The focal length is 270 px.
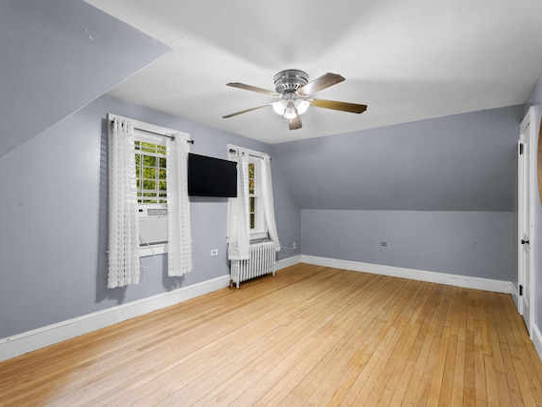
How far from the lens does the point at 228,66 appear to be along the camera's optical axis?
7.83ft

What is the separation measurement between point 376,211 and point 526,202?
254 cm

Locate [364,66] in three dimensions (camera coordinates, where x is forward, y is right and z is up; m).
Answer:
(2.41, 0.83, 1.22)

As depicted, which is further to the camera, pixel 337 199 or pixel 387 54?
pixel 337 199

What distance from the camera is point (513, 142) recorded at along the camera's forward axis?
3679mm

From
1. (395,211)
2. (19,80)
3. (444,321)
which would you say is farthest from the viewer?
(395,211)

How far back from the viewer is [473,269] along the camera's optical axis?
15.2 ft

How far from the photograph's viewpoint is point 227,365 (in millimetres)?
2324

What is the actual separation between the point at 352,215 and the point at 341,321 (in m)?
2.99

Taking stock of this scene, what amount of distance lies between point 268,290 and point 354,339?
182 centimetres

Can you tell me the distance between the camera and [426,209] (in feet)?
16.6

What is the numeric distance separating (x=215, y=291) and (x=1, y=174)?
3002mm

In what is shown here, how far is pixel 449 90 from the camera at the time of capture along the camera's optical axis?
9.61ft

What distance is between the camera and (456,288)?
15.2 ft

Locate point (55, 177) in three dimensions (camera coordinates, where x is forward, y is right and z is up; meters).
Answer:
(2.68, -2.20, 0.26)

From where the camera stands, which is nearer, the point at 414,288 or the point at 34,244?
the point at 34,244

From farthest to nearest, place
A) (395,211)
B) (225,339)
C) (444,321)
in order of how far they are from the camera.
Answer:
(395,211)
(444,321)
(225,339)

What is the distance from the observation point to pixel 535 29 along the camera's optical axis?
6.29ft

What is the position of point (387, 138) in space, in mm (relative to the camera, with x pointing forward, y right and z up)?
(4316, 1841, 1030)

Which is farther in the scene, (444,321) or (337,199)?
(337,199)

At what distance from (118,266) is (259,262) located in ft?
8.05

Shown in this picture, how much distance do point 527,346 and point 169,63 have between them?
4.30 metres

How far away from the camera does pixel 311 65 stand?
93.8 inches
